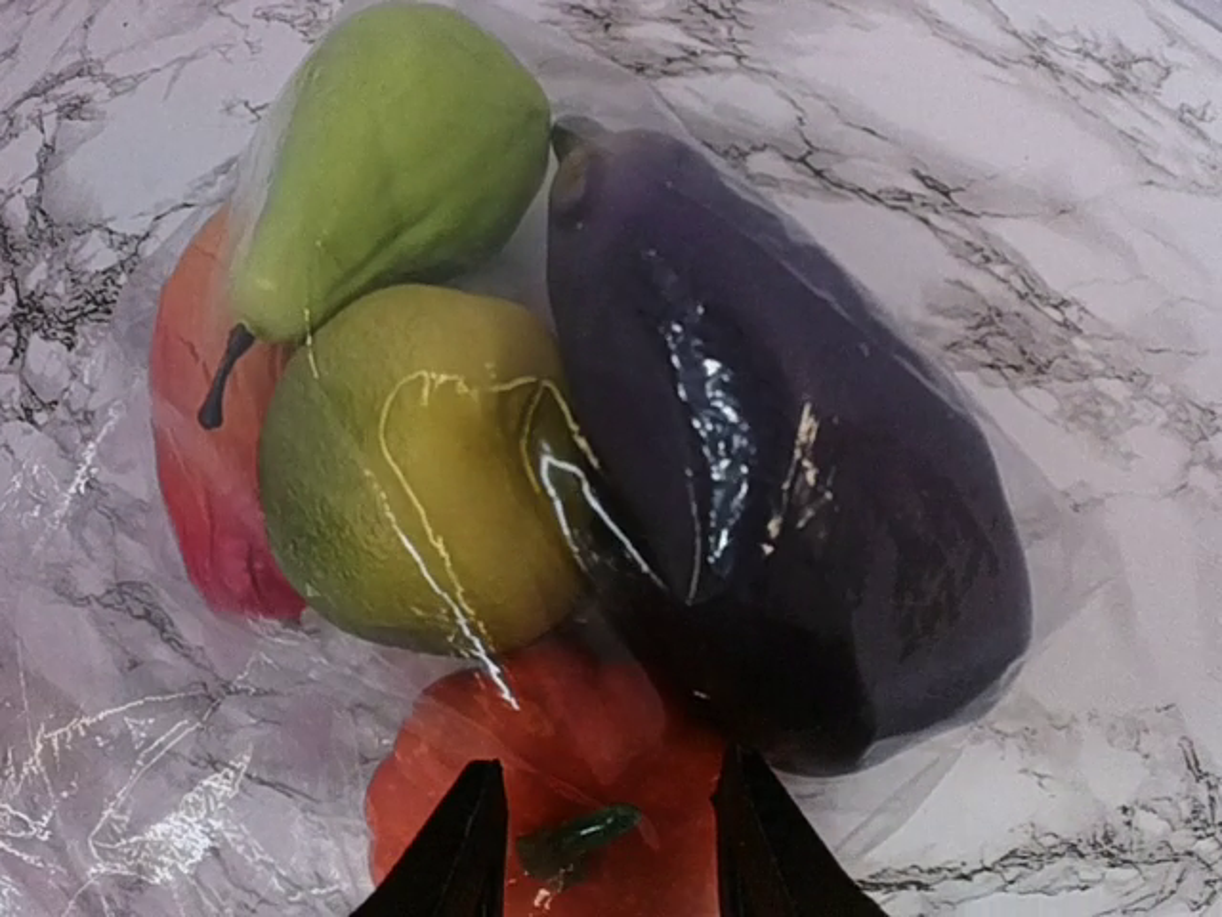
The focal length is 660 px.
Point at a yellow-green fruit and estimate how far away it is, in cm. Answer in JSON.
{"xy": [411, 469], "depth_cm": 9.4}
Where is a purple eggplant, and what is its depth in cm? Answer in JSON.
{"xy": [802, 497], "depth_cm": 8.7}
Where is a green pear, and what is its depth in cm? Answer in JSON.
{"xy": [392, 163], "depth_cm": 10.7}
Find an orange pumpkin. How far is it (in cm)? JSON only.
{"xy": [554, 746], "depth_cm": 10.4}
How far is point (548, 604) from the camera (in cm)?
10.1
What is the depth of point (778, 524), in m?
0.087
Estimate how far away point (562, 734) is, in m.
0.104
